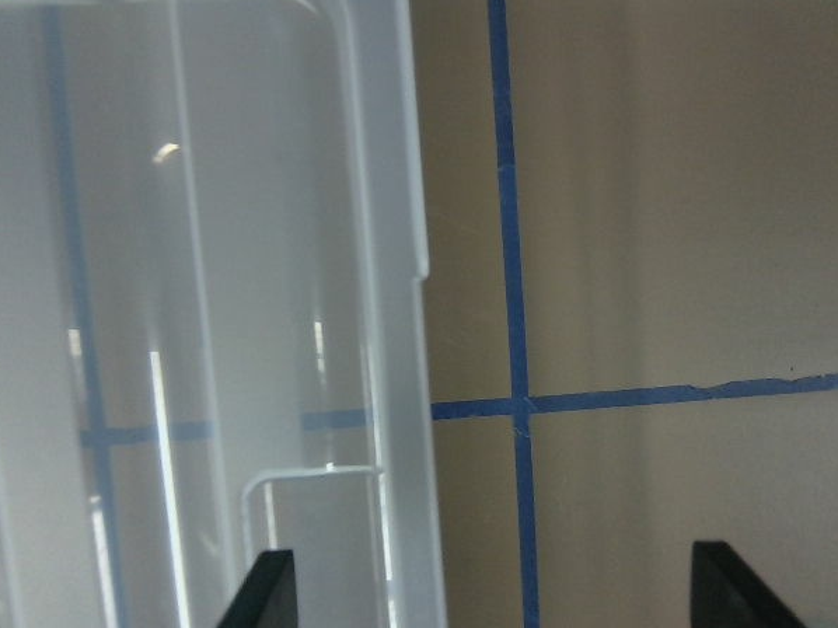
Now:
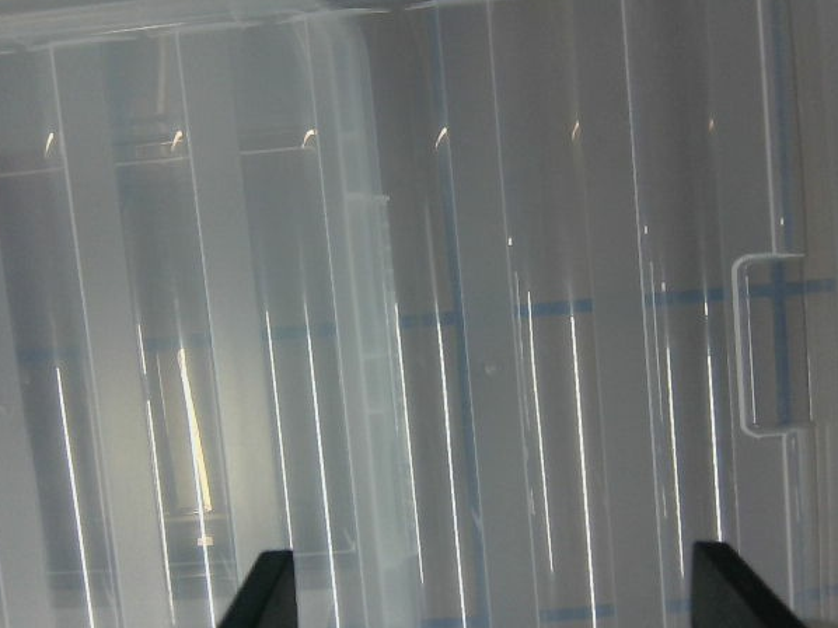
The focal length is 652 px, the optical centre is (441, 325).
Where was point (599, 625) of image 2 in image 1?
out of view
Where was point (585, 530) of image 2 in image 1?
out of view
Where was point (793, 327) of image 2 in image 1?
[541, 453]
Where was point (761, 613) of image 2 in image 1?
on the gripper
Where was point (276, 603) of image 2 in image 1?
on the gripper
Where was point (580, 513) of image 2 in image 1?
out of view
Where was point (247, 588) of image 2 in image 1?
on the gripper
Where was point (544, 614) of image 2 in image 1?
out of view
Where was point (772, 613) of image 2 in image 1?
on the gripper
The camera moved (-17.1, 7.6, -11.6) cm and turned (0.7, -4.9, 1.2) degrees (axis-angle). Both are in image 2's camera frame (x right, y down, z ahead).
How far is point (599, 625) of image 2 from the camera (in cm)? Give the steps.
Match in image 1: out of view, so can't triangulate
Depth by eye ≈ 50.1 cm
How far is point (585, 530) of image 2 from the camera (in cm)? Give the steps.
Match in image 1: out of view, so can't triangulate
Depth by eye ≈ 49.6 cm
